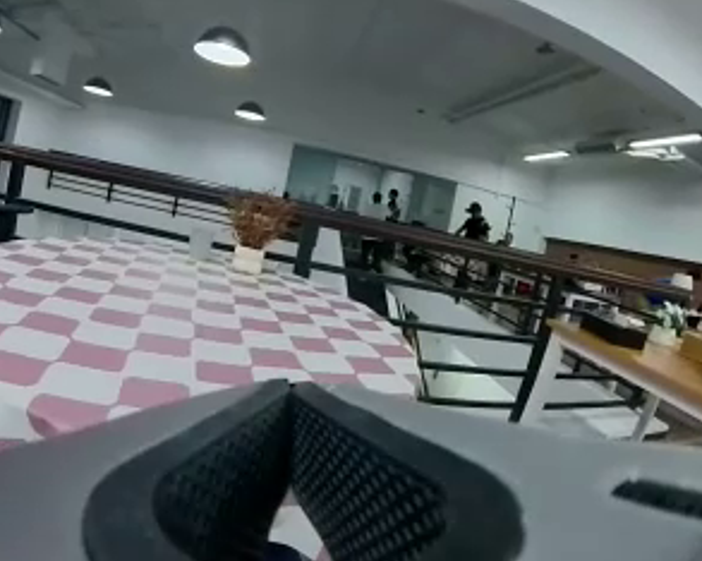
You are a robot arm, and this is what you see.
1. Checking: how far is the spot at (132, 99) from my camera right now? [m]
Approx. 4.63 metres.
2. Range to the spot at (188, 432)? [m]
Approx. 0.08 metres.
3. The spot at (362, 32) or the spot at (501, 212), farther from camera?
The spot at (501, 212).
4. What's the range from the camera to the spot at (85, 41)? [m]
Approx. 3.61 metres.
